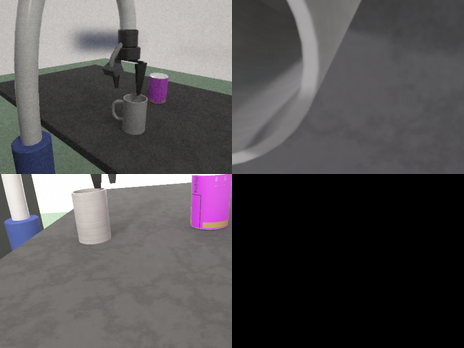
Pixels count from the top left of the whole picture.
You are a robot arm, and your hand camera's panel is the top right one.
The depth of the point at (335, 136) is 21.7 cm.
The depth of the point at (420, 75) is 18.5 cm.
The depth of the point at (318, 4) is 7.6 cm.
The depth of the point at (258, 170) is 24.1 cm.
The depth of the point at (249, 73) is 13.2 cm.
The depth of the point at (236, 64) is 13.5 cm.
